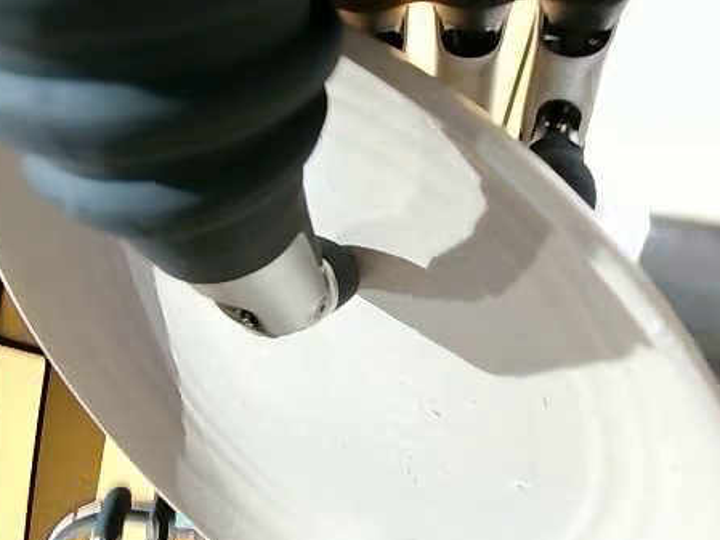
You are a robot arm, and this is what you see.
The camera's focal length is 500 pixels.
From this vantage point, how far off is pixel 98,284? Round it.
0.18 meters
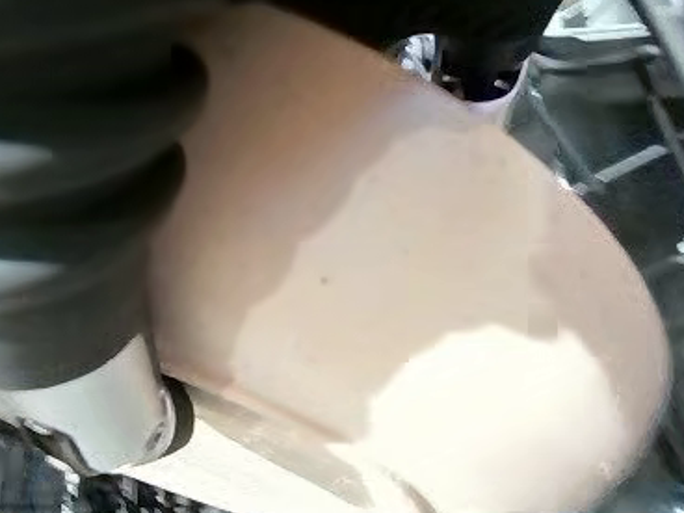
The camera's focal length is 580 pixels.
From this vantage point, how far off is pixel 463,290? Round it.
0.09 meters
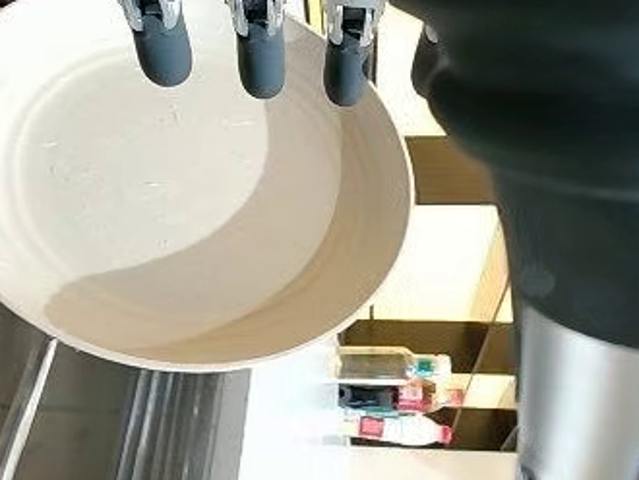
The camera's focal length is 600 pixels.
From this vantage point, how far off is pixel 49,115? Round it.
0.29 meters
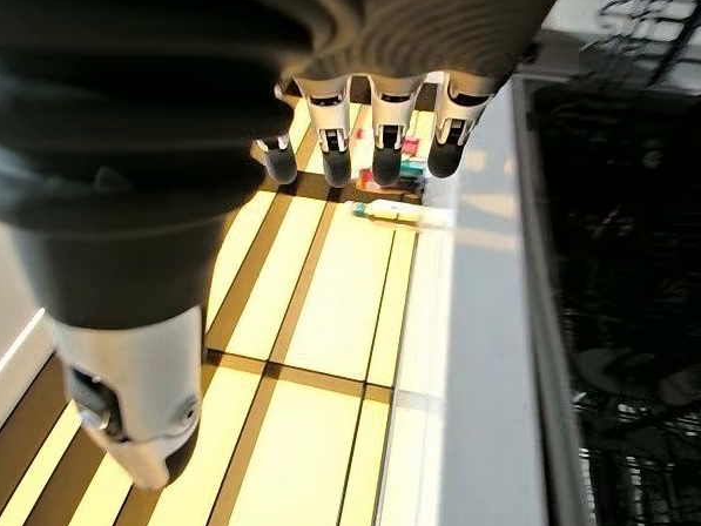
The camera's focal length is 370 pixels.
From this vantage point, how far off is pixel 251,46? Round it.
0.06 meters
